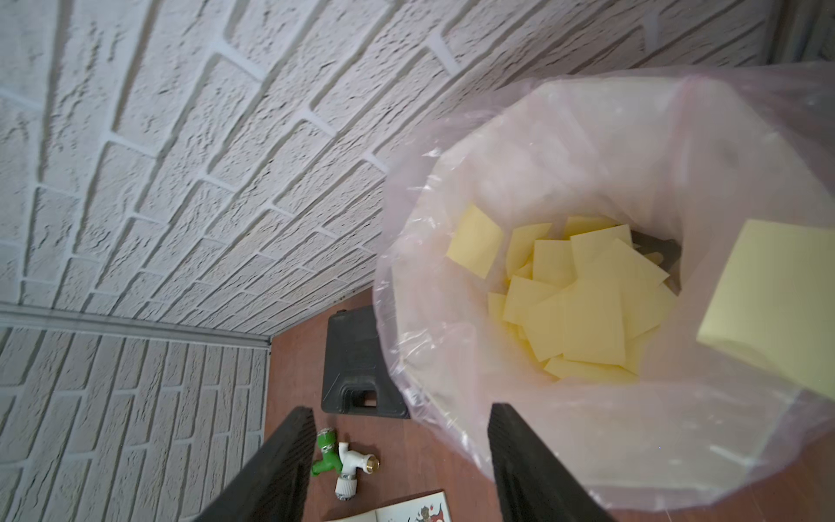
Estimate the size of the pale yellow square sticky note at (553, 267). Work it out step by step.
Physical size ~ 4.6 cm
Edges: (553, 285), (555, 240)
Size in the image = sqrt((555 - 553)**2 + (285 - 240)**2) = 45 px
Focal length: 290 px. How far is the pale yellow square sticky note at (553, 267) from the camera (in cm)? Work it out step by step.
Depth = focal length * physical size / size in the image = 290 * 4.6 / 45 = 29.6 cm
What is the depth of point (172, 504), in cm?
69.8
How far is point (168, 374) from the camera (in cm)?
78.4
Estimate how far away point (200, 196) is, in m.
0.418
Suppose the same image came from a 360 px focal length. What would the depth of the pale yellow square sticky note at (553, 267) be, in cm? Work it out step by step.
Depth = focal length * physical size / size in the image = 360 * 4.6 / 45 = 36.8 cm
